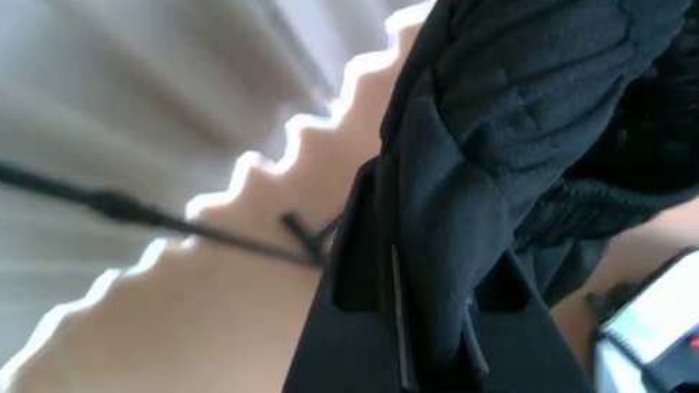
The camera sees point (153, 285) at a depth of 1436 mm.
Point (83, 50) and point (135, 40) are 84 mm apart.
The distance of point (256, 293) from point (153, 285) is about 338 mm.
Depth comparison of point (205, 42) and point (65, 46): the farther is point (205, 42).
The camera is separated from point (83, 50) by 782 mm.
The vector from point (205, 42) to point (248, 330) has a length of 782 mm.
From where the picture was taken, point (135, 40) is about 829 mm away.
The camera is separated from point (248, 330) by 1324 mm.
